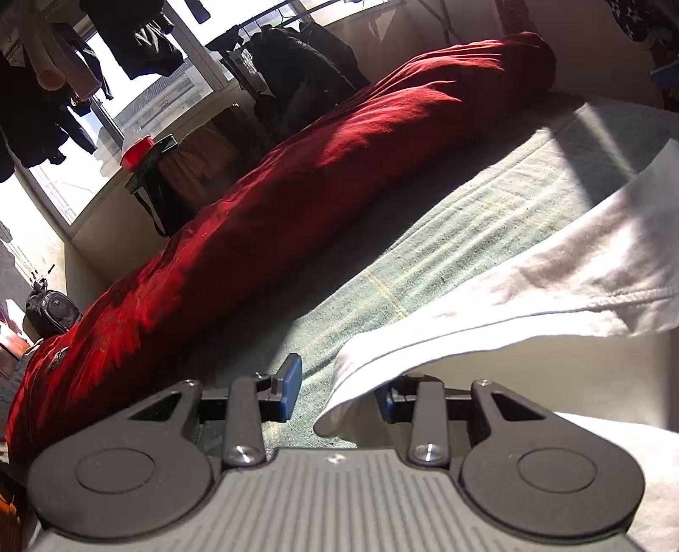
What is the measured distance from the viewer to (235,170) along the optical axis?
4.710 ft

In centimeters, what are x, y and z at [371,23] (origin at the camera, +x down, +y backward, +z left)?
(-199.3, -177.4, -26.7)

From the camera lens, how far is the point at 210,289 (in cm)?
44.0

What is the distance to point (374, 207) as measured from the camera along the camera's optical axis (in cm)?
46.2

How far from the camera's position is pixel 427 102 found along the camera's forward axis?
441mm

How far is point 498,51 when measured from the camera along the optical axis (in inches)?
18.12

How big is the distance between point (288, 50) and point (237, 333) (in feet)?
3.978

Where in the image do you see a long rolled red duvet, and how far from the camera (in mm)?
(297,183), 447 mm

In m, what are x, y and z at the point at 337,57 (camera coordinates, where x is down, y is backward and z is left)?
(-1.299, -1.456, -0.009)

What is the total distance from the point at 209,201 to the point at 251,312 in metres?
1.221

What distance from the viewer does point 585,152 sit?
11.25 inches

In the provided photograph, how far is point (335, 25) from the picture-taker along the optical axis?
172.5 centimetres

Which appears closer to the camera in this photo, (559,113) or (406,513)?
(406,513)

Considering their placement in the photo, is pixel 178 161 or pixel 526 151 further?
pixel 178 161

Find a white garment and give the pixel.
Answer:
(531, 272)

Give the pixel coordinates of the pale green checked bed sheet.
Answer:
[425,255]

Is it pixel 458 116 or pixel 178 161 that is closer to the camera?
pixel 458 116

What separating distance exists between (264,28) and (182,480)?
1.598 metres

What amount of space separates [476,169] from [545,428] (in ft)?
1.359

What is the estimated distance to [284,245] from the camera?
1.441ft
